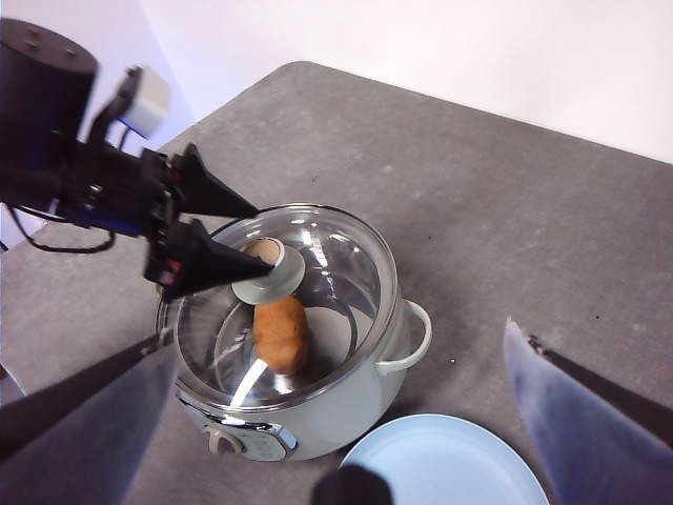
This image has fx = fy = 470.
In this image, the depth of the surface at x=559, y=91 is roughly 0.705 m.
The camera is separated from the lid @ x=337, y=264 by 0.537 m.
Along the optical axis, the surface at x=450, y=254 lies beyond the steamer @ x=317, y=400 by 0.225 m.
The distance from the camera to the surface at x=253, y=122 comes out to 0.911 m.
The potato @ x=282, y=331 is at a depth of 0.467 m.
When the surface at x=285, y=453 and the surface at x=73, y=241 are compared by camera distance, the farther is the surface at x=73, y=241.
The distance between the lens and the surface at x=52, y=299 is 0.695 m.
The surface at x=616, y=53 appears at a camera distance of 0.618 m.
